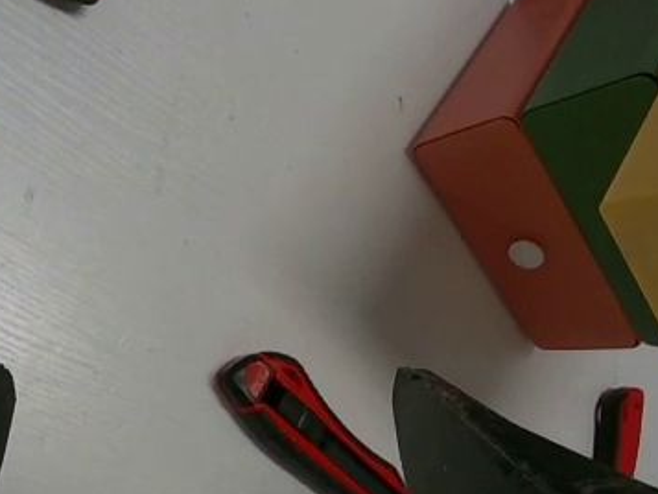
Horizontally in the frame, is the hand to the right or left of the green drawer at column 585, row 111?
left
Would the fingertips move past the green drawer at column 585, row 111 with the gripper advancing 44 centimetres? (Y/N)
Y
